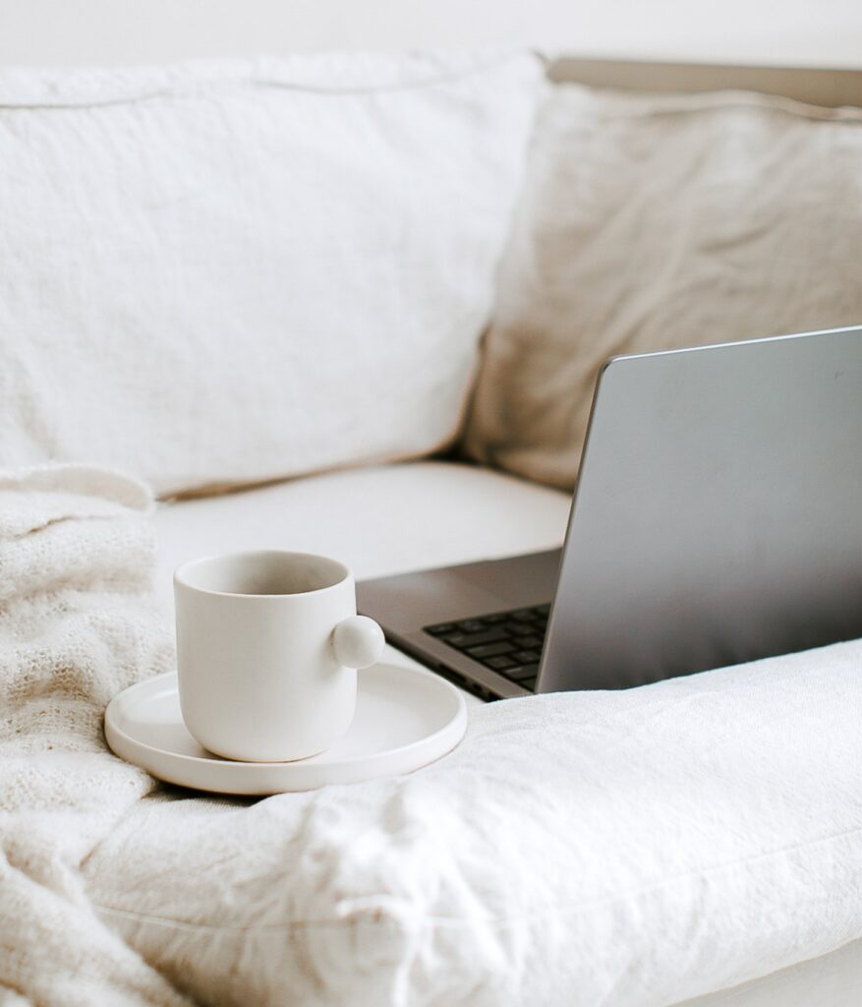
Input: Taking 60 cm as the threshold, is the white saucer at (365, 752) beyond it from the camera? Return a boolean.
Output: True
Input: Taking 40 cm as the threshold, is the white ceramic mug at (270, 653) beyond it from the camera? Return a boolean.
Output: True
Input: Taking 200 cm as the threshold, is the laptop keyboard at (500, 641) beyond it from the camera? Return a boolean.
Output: False
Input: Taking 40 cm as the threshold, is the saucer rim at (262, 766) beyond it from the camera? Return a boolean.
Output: True
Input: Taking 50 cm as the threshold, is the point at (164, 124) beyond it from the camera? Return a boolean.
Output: True
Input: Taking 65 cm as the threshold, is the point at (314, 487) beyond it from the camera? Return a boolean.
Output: True
